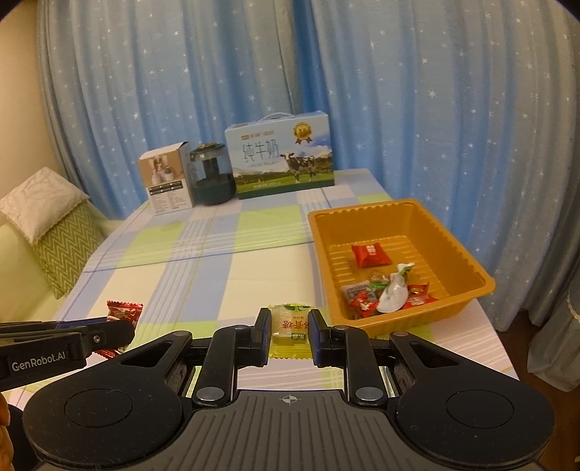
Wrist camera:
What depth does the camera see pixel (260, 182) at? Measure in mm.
721
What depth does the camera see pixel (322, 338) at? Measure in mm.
97
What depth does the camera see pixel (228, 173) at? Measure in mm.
738
